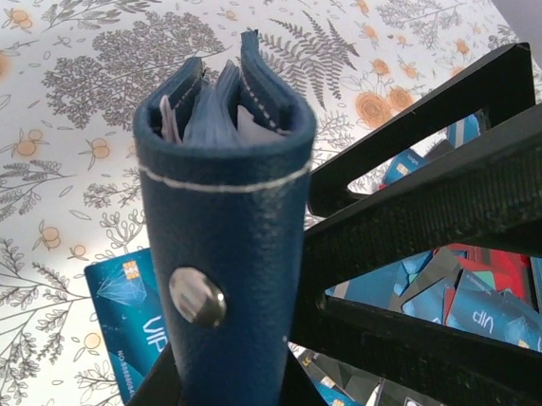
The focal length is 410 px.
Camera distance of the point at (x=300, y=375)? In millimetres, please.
68 millimetres, roughly.
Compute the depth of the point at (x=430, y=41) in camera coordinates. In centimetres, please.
That's 47.6 centimetres.
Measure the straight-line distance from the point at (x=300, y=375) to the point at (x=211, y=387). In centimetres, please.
The distance is about 1.7 centimetres.
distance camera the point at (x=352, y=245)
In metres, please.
I'd say 0.072 metres.
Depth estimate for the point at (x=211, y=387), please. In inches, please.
2.3 inches.
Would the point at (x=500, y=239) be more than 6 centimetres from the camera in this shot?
Yes
